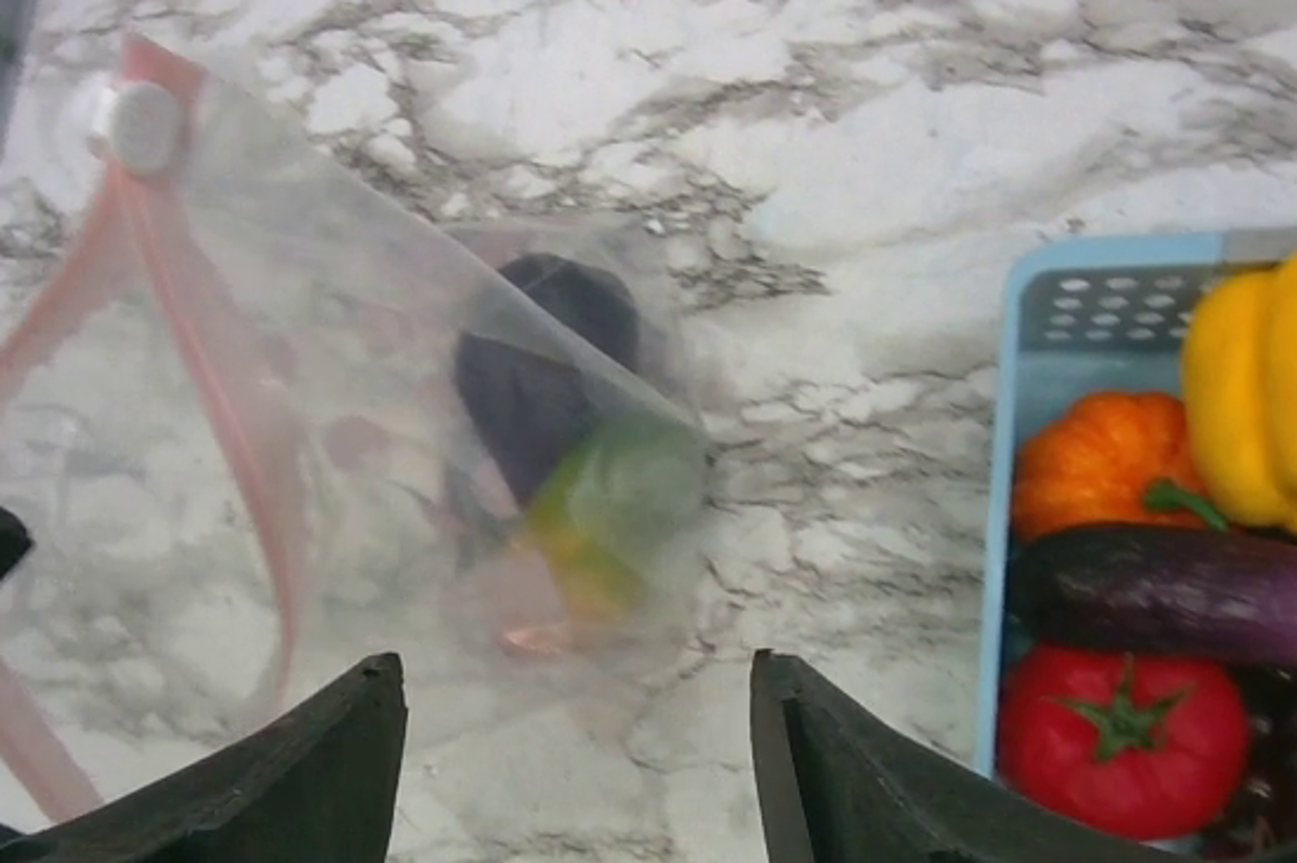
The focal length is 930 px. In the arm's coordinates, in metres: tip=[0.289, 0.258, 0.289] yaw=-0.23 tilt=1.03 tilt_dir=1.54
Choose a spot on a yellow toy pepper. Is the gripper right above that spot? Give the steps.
Yellow toy pepper: at (1274, 357)
Where the gripper would land: (807, 680)
Error right in the image: about 0.157 m
Error up in the image: about 0.093 m
Image right, in the arm's axes = (cos(yaw), sin(yaw)) = (cos(-0.23), sin(-0.23)) = (0.974, -0.228)
Image up, in the arm's axes = (-sin(yaw), cos(yaw)) = (0.228, 0.974)
Move = error right * image right + error up * image up = 0.157 * (0.974, -0.228) + 0.093 * (0.228, 0.974) = (0.174, 0.055) m
Goal = tip + move = (0.289, 0.258) + (0.174, 0.055) = (0.463, 0.313) m
Distance to move = sqrt(0.174^2 + 0.055^2) = 0.182 m
Lined up (within 0.02 m)? 0.182 >= 0.02, so no
